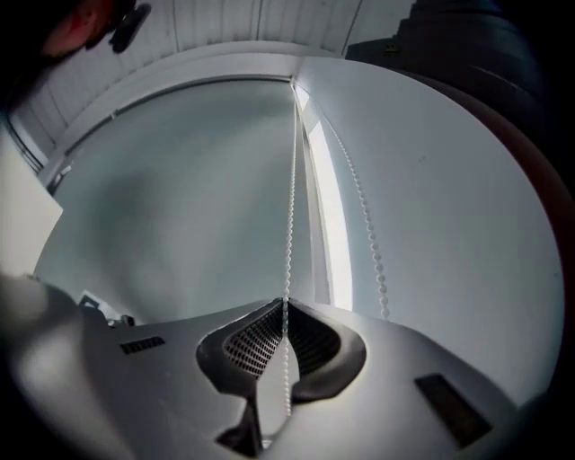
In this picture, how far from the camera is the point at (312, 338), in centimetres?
7.2 centimetres

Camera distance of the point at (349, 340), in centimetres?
5.2 centimetres

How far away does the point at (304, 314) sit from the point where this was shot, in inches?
3.2 inches

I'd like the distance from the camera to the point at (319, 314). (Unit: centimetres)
7.7 centimetres

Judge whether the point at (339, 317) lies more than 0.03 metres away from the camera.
yes

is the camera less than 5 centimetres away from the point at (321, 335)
no

